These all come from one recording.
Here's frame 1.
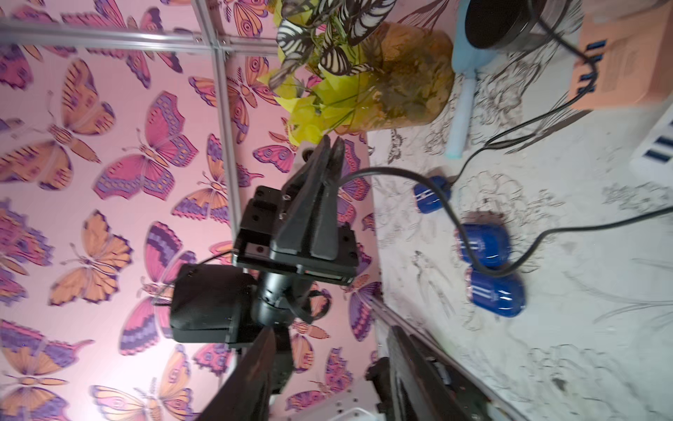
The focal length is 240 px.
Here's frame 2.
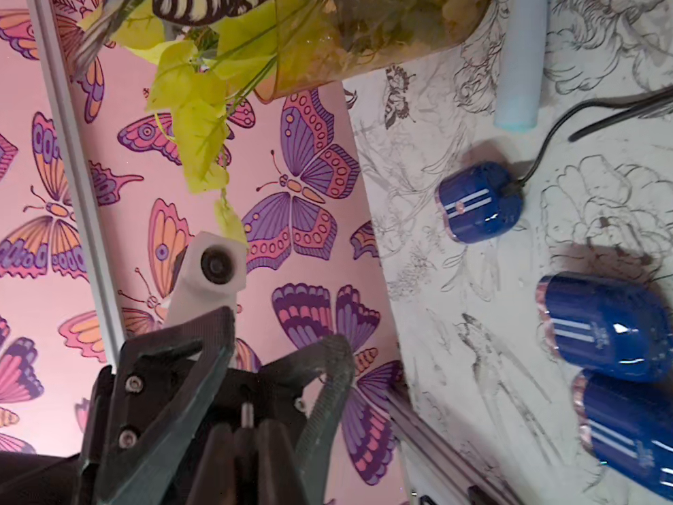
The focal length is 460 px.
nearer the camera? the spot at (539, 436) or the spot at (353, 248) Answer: The spot at (539, 436)
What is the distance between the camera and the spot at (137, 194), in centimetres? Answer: 64.0 centimeters
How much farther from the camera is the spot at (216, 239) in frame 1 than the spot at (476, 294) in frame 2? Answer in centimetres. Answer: 19.5 centimeters
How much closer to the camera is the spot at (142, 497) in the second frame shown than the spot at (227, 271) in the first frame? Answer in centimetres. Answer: 7.3 centimeters
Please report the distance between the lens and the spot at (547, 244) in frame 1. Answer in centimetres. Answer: 27.1 centimeters
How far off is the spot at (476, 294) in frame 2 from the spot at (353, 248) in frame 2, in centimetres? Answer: 30.3 centimeters
